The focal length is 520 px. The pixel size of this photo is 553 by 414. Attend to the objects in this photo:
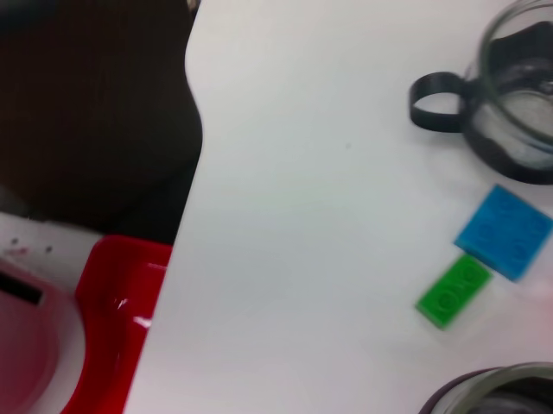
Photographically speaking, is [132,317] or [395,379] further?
[132,317]

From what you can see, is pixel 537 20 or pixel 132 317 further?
pixel 132 317

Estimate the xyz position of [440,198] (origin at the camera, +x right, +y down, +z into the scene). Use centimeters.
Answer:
(7.4, -0.5, 24.7)

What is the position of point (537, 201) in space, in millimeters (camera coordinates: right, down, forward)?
(118, -4, 243)

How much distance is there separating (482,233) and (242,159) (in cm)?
11.8

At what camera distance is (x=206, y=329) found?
0.769ft

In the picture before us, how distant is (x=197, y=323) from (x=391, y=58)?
166mm

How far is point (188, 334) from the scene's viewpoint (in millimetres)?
234

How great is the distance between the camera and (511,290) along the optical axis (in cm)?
23.0

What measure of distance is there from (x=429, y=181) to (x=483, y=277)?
0.051m

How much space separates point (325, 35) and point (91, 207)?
27.90 inches

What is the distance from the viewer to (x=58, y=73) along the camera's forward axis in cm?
66.0

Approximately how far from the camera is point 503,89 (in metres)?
0.256

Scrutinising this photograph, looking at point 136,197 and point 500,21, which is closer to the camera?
point 500,21

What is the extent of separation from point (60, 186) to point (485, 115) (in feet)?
2.384

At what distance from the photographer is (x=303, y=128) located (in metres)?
0.265

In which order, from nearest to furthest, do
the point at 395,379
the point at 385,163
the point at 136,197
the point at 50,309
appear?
1. the point at 395,379
2. the point at 385,163
3. the point at 50,309
4. the point at 136,197

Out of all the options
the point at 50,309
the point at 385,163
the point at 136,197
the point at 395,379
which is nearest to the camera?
the point at 395,379

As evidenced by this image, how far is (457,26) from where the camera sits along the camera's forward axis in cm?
27.9

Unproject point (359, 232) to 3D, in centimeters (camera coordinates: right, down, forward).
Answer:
(3.6, 1.0, 24.4)

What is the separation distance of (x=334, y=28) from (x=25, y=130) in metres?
0.544

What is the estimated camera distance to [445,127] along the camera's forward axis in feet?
0.817

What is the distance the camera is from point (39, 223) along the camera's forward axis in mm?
760
